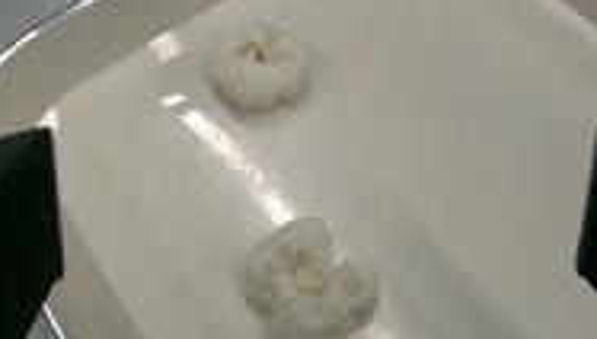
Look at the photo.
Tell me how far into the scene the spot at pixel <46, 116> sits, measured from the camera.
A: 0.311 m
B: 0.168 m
B
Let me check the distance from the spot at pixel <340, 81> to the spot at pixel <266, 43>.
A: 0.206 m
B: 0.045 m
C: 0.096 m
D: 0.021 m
D
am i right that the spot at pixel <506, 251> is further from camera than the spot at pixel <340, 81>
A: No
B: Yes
A
